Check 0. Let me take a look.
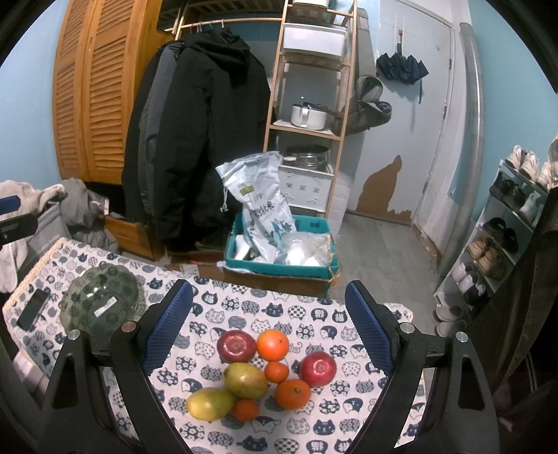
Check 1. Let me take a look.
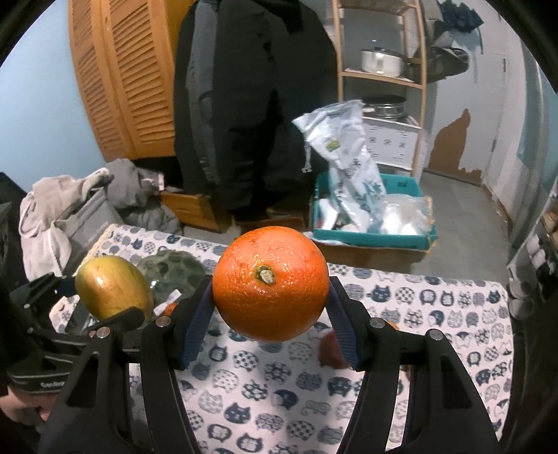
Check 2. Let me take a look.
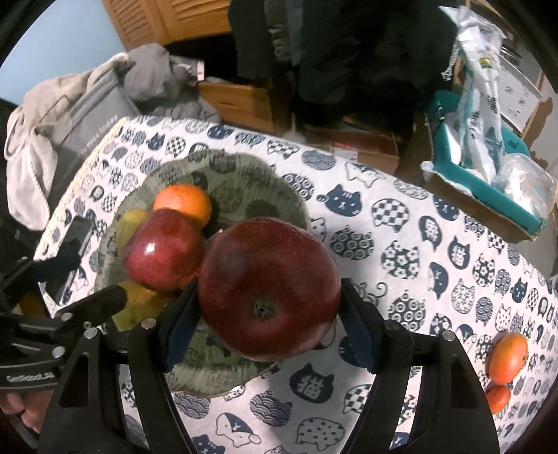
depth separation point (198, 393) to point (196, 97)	57.0cm
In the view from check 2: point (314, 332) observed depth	8.9cm
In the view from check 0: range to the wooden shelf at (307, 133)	74.9cm
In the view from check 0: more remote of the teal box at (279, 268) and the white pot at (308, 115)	the white pot
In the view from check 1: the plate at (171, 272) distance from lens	45.5cm
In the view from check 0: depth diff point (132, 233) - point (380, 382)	61.1cm
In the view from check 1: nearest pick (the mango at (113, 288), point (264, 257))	point (264, 257)
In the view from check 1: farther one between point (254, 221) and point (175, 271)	point (254, 221)
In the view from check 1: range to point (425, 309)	30.7cm
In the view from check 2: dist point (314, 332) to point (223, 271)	5.0cm
